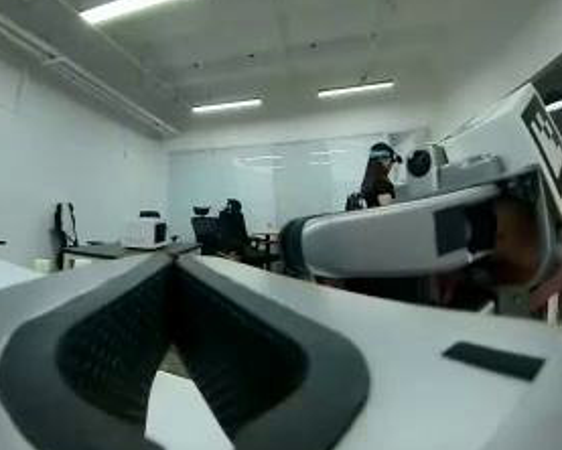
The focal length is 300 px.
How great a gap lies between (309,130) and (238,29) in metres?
2.400

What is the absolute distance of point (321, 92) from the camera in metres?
4.570

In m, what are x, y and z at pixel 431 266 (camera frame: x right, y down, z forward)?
(0.063, 0.020, 0.139)

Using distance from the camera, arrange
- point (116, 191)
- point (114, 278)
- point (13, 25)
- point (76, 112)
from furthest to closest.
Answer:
point (116, 191) > point (76, 112) > point (13, 25) > point (114, 278)

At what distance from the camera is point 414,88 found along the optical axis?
215.80 inches

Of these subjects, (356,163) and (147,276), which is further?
(356,163)

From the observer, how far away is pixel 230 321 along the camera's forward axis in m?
0.094

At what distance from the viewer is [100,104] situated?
3697mm

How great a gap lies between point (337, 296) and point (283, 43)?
16.092ft

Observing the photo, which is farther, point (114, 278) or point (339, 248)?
point (339, 248)

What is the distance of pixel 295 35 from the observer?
3.989 meters

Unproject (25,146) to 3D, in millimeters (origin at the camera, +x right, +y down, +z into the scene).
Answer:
(-2716, -673, 2489)

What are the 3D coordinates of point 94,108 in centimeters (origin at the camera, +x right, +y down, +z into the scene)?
(-261.9, -156.1, 358.8)

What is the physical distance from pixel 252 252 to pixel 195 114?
3.247 meters

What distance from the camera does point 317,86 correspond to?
18.024 ft

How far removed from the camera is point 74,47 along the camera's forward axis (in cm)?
259.2

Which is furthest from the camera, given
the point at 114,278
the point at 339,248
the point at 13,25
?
the point at 13,25

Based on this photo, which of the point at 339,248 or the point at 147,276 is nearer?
the point at 147,276

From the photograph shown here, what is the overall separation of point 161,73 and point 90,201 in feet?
8.345

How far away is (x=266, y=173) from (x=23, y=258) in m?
4.038

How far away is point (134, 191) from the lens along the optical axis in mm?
4829

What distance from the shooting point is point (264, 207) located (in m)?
5.515

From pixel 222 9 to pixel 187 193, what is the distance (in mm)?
3405
